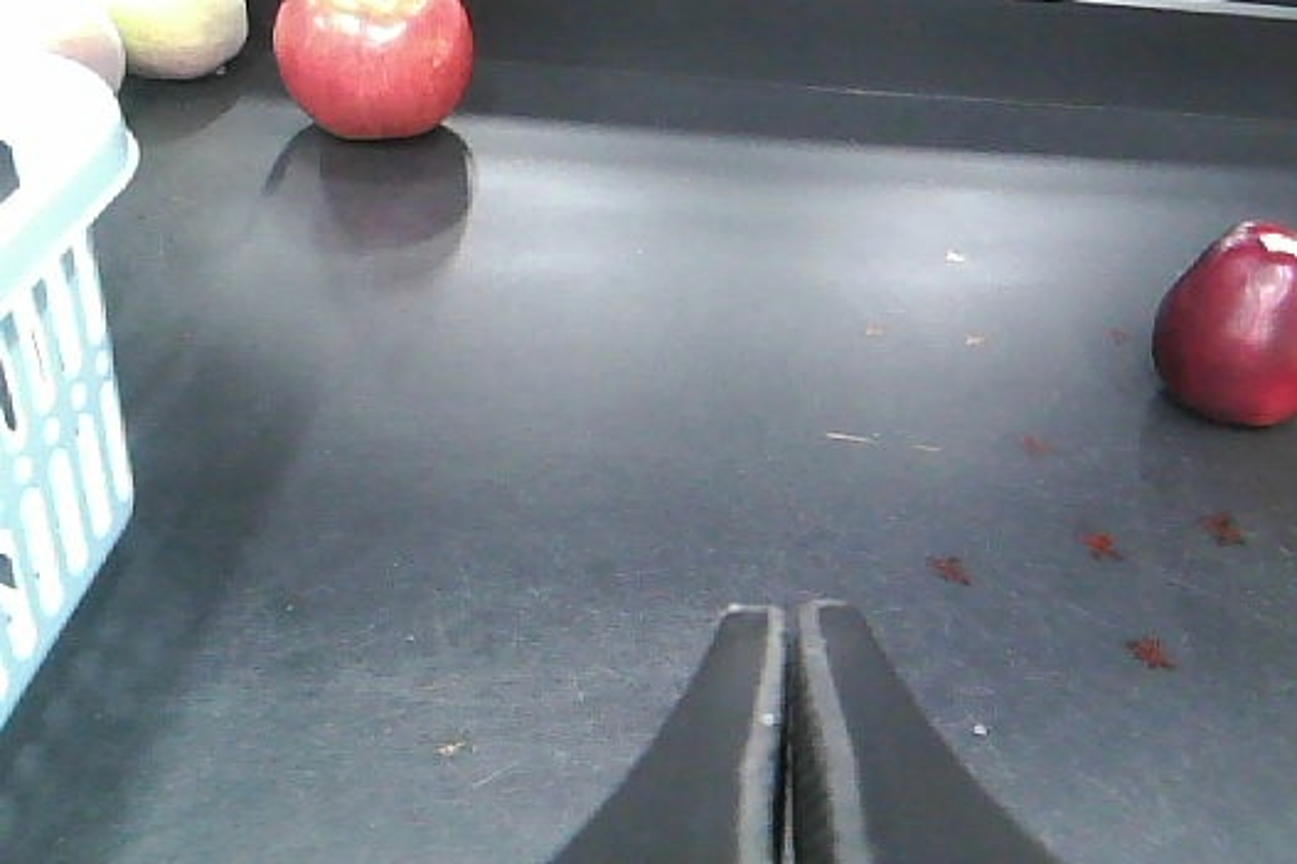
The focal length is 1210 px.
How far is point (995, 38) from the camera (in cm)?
80.0
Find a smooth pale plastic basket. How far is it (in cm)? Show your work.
Position in the image: (50, 407)
Edge pixels: (70, 60), (70, 616)
Span in the image = 616 - 60 = 556 px
True span ≈ 17.1 cm
Depth = focal length * true span / span in the image = 1210 * 17.1 / 556 = 37.2 cm
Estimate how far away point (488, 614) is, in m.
0.417
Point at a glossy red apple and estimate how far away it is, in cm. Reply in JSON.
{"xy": [372, 43], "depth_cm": 63.2}
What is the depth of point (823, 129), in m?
0.761
